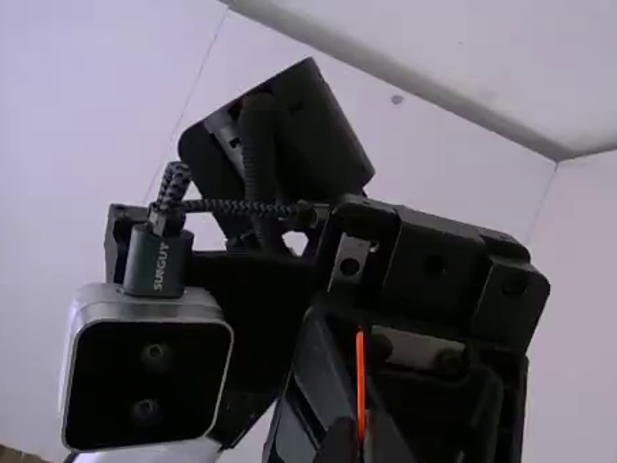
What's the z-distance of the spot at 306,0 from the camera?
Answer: I'd estimate 0.809 m.
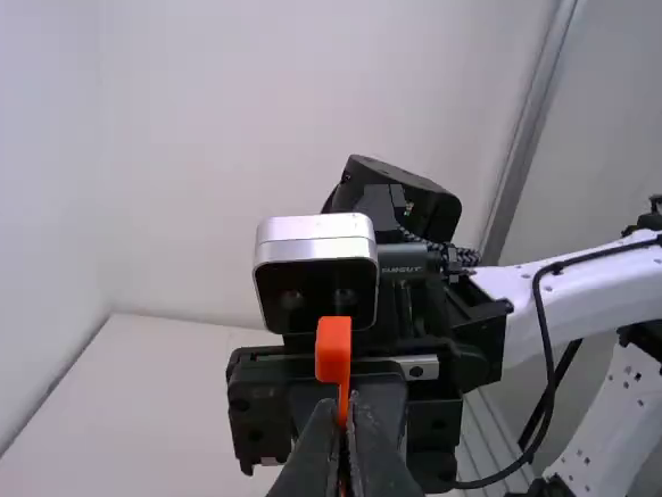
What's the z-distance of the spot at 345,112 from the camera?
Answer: I'd estimate 0.835 m.
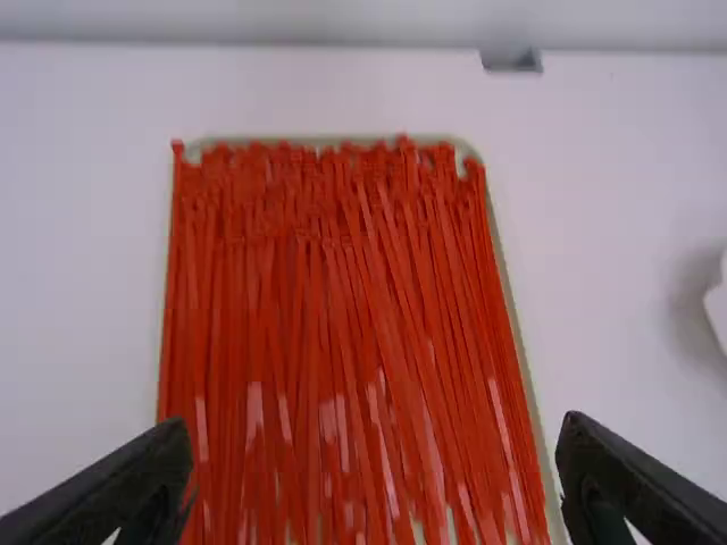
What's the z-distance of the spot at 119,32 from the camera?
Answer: I'd estimate 0.420 m.
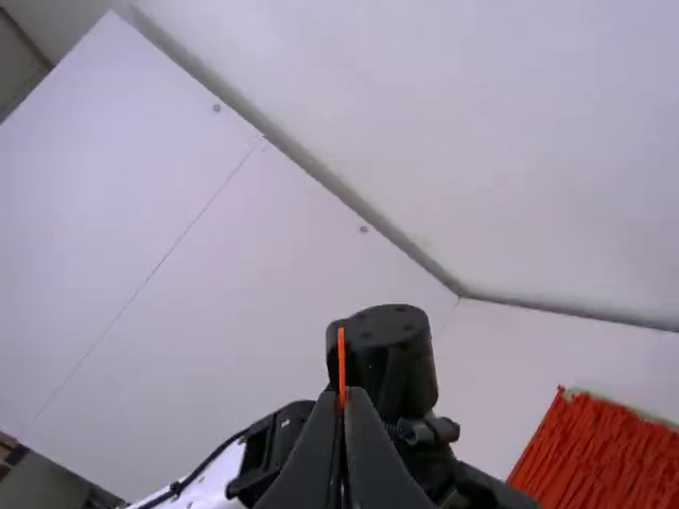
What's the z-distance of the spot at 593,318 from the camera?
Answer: I'd estimate 0.706 m.
